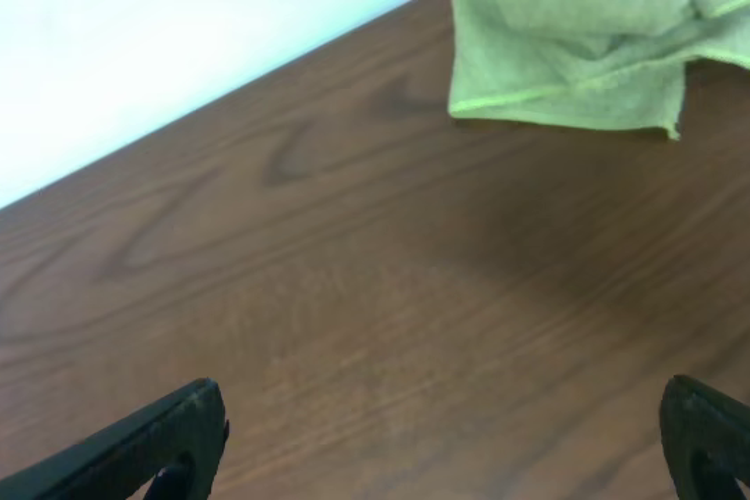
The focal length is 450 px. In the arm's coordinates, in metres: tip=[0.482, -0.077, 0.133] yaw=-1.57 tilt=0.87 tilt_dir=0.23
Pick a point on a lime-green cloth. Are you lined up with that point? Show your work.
Lime-green cloth: at (571, 63)
Where the gripper would land if lowered straight down: (510, 430)
Error right in the picture: about 0.049 m
Error up in the picture: about 0.196 m
Picture right, in the arm's axes = (cos(yaw), sin(yaw)) = (cos(-1.57), sin(-1.57)) = (0.001, -1.000)
Picture up, in the arm's axes = (-sin(yaw), cos(yaw)) = (1.000, 0.001)
Move = error right * picture right + error up * picture up = 0.049 * (0.001, -1.000) + 0.196 * (1.000, 0.001) = (0.196, -0.049) m
New position = tip + move = (0.482, -0.077) + (0.196, -0.049) = (0.678, -0.126) m
Length of the move = sqrt(0.196^2 + (-0.049)^2) = 0.202 m
Lined up (within 0.02 m)? 0.202 >= 0.02, so no
